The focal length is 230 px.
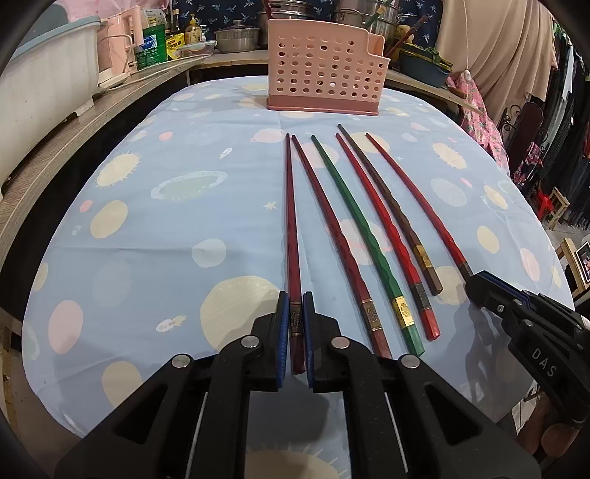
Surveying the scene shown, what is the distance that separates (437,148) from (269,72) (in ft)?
0.891

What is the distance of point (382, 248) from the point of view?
0.156 meters

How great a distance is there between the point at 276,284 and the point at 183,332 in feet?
0.211

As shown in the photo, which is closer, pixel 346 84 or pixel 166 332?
pixel 166 332

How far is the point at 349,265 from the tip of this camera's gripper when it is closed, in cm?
4.2

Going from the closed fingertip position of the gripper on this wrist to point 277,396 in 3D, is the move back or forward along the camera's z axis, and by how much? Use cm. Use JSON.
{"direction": "back", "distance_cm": 3.5}

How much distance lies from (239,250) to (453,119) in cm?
110.5

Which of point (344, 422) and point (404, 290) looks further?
point (404, 290)

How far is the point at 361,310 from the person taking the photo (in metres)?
0.126

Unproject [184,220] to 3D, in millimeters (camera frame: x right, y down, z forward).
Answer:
(-87, -14, 162)

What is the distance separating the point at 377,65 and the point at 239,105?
0.749ft

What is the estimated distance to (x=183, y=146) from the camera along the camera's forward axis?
230 mm

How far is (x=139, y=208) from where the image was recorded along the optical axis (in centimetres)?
16.8

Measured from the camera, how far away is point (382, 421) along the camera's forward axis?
0.039m

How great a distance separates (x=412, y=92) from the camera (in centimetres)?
63.2

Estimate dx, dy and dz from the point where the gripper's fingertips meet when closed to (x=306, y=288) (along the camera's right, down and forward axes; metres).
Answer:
(0.007, -0.005, 0.005)

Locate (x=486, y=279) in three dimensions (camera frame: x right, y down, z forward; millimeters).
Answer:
(138, 29, 119)

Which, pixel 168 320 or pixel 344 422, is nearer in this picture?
pixel 344 422

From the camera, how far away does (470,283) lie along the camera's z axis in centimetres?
13.3

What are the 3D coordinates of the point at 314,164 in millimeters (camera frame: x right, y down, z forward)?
(19, -73, 214)

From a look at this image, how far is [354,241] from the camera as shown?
159 millimetres

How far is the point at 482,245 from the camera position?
0.165 m

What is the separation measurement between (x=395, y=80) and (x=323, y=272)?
0.754m

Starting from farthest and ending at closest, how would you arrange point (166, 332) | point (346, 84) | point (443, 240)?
point (346, 84), point (443, 240), point (166, 332)

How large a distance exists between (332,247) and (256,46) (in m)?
1.006

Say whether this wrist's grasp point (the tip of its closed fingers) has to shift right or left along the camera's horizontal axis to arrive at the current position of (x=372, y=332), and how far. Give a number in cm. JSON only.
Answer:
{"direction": "right", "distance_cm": 4.4}

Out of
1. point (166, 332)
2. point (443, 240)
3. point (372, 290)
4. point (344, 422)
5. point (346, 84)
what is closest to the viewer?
point (344, 422)
